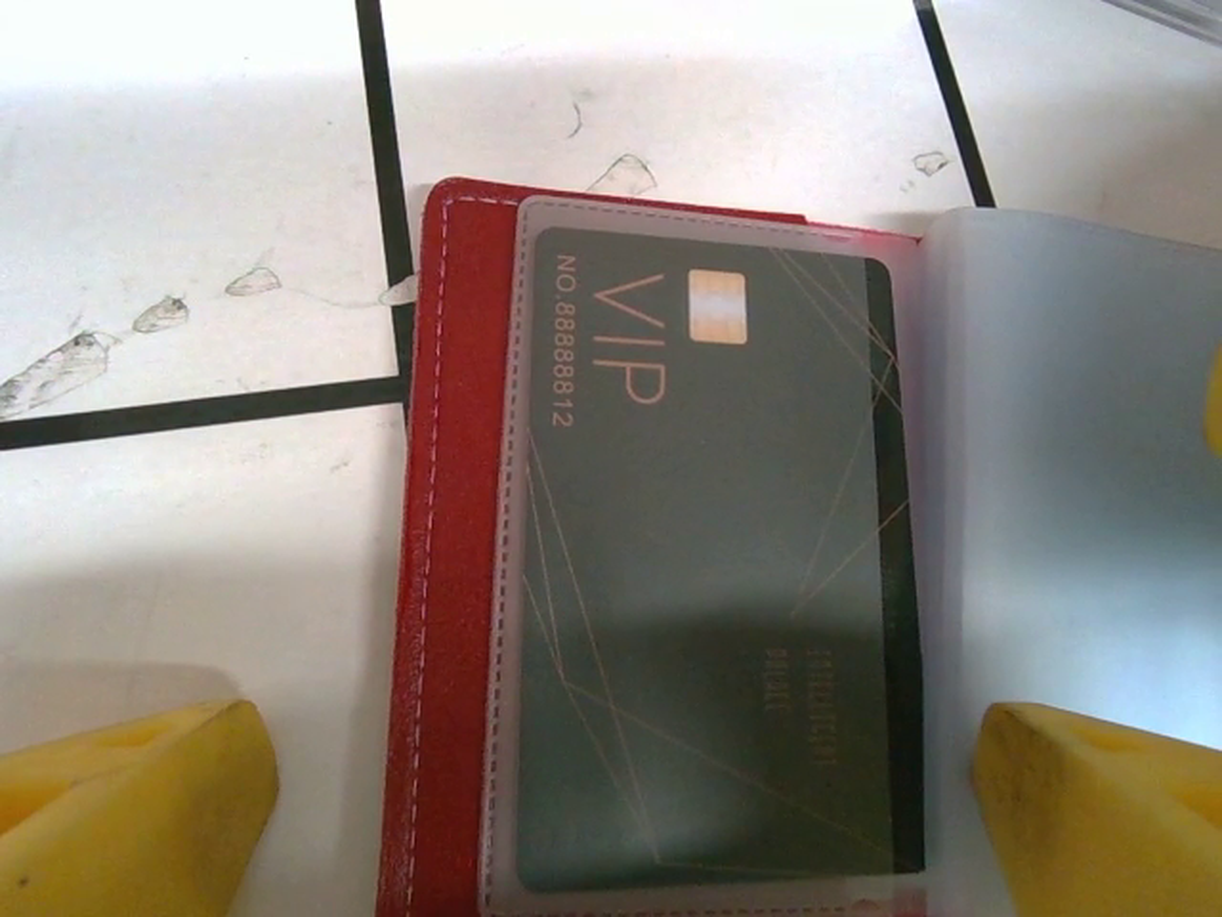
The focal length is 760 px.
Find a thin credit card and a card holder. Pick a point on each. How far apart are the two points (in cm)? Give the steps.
Thin credit card: pixel (718, 726), depth ≈ 9.4 cm
Card holder: pixel (440, 765), depth ≈ 9.0 cm
Offset across the image ≈ 3.4 cm
Depth offset = 9.4 − 9.0 = 0.4 cm
Distance = √(offset across the image² + depth offset²) = √(3.4² + 0.4²) = 3.4 cm
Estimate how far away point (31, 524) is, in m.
0.096
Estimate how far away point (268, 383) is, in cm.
10.5
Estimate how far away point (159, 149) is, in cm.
11.0
